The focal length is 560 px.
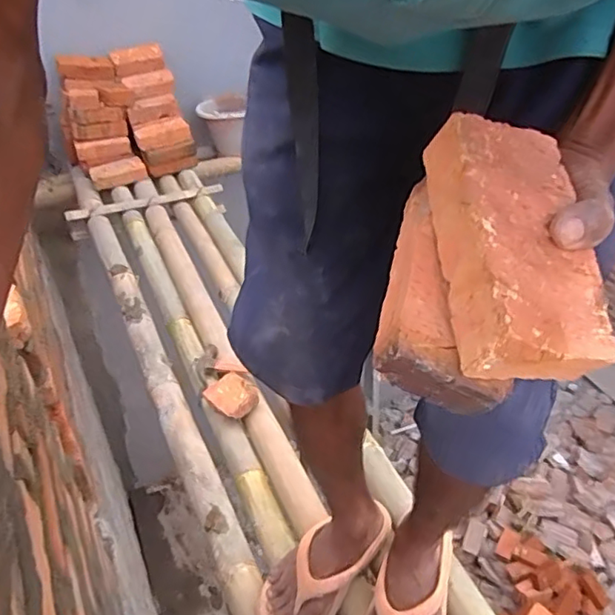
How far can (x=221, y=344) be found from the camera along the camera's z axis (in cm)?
122.1

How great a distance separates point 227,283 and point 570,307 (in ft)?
3.738

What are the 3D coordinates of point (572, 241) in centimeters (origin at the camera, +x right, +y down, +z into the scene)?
(15.5, -3.8, 33.0)

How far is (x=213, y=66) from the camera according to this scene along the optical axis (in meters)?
1.855

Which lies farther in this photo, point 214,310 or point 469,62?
point 214,310

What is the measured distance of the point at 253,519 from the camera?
95.9 centimetres

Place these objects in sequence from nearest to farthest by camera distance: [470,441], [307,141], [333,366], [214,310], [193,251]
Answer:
[307,141] < [470,441] < [333,366] < [214,310] < [193,251]

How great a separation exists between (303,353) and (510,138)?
29.1 centimetres

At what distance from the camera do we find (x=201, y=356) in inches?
47.57

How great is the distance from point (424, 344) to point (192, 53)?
5.740ft

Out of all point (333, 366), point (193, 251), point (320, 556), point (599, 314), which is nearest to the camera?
point (599, 314)

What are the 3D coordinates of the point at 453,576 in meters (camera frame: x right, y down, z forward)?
(0.224, 0.410, 0.861)

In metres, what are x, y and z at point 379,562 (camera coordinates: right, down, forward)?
(0.115, 0.410, 0.905)

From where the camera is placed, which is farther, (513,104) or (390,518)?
(390,518)

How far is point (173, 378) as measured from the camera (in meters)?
1.160

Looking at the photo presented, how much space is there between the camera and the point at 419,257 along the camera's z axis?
35.2cm

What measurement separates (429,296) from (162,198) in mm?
1409

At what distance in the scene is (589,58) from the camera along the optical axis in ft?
1.288

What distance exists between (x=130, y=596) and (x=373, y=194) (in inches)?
102.99

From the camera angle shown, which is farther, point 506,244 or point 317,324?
point 317,324

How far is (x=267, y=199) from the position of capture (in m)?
0.531

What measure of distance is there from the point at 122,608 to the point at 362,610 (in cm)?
210.8

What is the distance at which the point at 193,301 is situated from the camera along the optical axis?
1.325m
